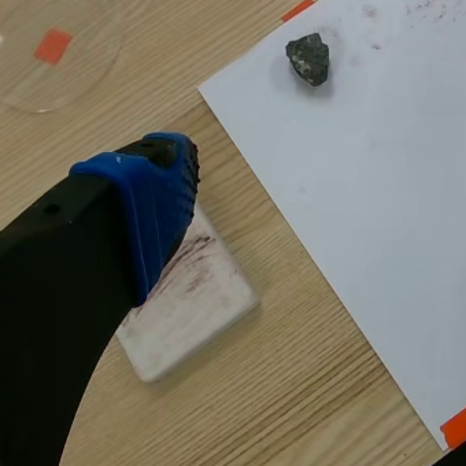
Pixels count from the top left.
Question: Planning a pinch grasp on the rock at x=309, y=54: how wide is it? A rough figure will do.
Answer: 20 millimeters.

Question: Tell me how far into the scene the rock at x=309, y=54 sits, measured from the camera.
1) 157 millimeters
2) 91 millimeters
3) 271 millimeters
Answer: 3

